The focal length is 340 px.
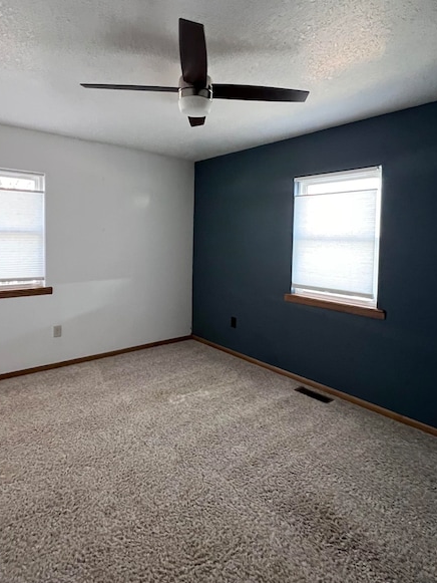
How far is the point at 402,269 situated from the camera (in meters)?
2.76

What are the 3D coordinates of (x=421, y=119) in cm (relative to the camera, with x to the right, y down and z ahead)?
(156, -133, 252)

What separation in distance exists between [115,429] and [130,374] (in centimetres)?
101

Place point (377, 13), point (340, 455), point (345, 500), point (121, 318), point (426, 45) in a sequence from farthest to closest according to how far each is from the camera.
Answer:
point (121, 318) > point (340, 455) > point (345, 500) > point (426, 45) > point (377, 13)

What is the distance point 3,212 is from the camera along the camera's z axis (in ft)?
10.5

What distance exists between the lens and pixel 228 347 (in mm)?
4371

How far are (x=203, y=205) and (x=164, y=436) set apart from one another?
2913mm

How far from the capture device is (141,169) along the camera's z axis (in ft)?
13.2

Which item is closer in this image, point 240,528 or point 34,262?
point 240,528

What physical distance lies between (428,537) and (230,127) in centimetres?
307

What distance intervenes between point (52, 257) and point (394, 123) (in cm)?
344

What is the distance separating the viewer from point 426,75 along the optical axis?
2034mm

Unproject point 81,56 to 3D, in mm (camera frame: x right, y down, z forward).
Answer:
(-798, -1370, 1810)

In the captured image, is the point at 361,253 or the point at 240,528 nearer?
the point at 240,528

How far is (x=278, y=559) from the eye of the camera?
1.67 meters

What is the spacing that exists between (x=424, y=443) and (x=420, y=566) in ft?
3.58

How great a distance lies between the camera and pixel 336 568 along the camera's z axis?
5.40 feet

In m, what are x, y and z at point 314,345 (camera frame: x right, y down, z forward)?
(0.92, 0.49, 3.43)

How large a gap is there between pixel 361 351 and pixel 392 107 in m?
2.03

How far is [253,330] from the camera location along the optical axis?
4025 mm

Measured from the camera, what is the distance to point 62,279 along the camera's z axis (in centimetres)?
364

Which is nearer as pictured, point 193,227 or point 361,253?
point 361,253

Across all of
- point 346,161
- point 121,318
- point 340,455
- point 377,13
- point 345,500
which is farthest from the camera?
point 121,318
